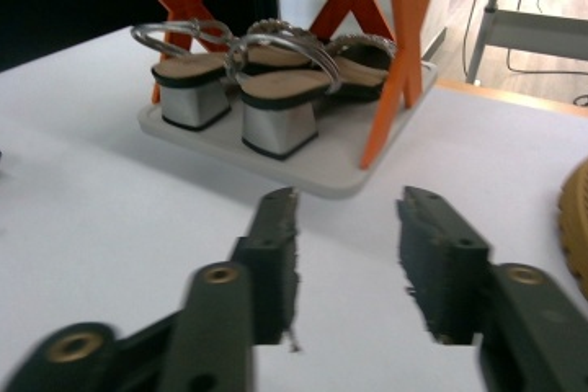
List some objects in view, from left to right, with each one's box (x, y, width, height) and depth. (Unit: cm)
1. silver heeled sandal: [131, 20, 104, 111], 31.1 cm
2. silver heeled sandal: [225, 34, 116, 126], 26.5 cm
3. silver heeled sandal: [325, 34, 72, 67], 40.5 cm

